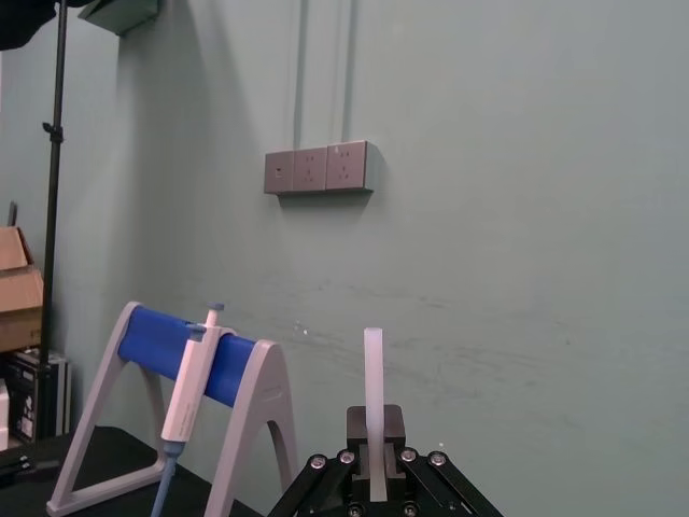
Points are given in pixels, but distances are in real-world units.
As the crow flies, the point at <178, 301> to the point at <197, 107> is 52.3 cm.
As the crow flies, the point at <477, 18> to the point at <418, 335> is 53.1 cm.
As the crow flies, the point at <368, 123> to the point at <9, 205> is 203.4 cm.
